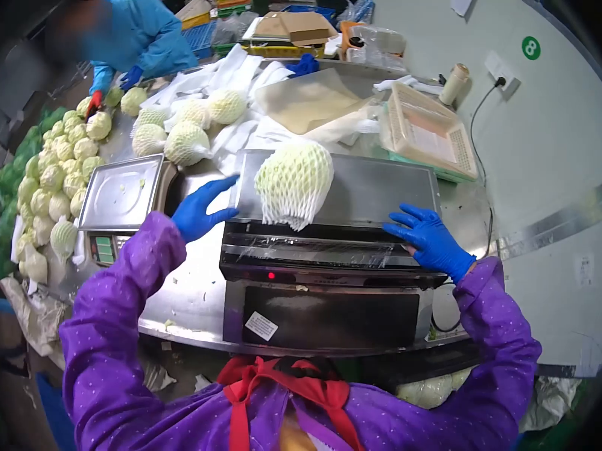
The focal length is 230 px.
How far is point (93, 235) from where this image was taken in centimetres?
51.8

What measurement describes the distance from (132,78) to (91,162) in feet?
1.34

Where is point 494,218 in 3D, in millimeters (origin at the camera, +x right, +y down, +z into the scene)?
(739, -27, 649)

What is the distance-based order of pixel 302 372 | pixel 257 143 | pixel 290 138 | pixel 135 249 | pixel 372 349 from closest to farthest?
1. pixel 135 249
2. pixel 302 372
3. pixel 372 349
4. pixel 290 138
5. pixel 257 143

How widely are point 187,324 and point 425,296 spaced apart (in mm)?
606

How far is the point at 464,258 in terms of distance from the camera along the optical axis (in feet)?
1.04

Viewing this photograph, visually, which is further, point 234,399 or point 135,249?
point 135,249

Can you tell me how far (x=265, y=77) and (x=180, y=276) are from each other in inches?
30.31

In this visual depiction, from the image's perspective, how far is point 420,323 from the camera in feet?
1.49

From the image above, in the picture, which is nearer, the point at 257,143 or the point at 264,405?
the point at 264,405

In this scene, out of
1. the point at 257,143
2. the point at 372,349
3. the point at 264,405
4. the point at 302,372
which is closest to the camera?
the point at 264,405

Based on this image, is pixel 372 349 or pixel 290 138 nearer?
pixel 372 349

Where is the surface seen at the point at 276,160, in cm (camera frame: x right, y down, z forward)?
(-3.9, -10.6, 36.5)

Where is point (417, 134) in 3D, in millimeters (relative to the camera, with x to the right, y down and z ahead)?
(384, -293, 645)

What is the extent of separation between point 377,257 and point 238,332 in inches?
13.04

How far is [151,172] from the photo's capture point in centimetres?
55.7

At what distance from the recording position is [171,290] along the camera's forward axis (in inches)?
21.83

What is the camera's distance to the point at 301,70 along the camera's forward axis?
77.1cm

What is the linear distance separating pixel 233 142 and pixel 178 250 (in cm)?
48.2

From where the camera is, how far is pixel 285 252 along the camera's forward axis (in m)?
0.44

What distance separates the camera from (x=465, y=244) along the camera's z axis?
24.83 inches

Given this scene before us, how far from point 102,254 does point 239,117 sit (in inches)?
25.73

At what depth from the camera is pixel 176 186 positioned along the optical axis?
647 mm
